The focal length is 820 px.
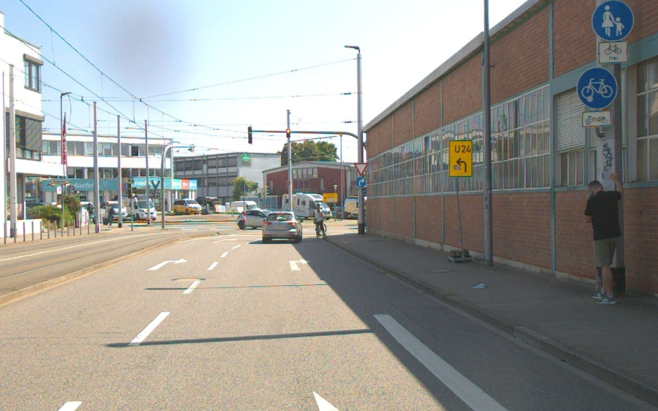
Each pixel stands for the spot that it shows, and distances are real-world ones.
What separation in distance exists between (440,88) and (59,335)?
18.5 m

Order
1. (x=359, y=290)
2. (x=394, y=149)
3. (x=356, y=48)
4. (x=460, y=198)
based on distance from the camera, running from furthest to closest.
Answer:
(x=356, y=48)
(x=394, y=149)
(x=460, y=198)
(x=359, y=290)

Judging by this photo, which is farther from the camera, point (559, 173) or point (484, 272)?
point (484, 272)

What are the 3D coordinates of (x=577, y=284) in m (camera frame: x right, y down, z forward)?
(4.28, 1.30, 14.29)

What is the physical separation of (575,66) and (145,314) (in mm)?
8672

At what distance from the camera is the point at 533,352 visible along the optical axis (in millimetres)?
8956

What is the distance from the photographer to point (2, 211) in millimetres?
44051

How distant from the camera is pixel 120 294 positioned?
1517 centimetres

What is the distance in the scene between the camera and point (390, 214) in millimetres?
37252

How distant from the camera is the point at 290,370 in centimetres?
786

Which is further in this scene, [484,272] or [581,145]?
[484,272]

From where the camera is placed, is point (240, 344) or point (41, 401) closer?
point (41, 401)

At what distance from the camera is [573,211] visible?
15119mm

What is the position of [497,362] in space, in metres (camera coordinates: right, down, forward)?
(1.71, 1.53, 8.37)

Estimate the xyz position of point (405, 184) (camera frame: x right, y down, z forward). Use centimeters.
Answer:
(307, -83, 3314)

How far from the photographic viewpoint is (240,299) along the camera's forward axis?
14.4 metres

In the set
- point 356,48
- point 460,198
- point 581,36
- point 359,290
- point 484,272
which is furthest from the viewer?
point 356,48

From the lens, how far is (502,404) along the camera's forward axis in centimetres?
659

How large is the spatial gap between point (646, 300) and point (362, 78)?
34.1 meters

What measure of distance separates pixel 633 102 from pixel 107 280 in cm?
1152

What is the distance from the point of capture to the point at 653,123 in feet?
41.4

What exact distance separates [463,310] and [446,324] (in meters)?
1.73

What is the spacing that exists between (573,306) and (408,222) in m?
21.0
